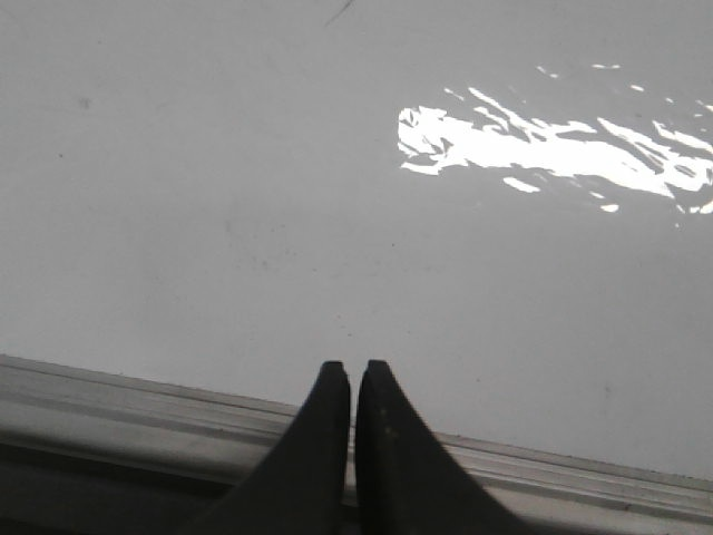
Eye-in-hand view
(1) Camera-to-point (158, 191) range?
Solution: about 6.9 in
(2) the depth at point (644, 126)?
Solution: about 7.2 in
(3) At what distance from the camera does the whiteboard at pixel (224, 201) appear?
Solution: about 6.9 in
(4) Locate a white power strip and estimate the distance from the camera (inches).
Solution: not visible
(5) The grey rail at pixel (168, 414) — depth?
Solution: about 6.4 in
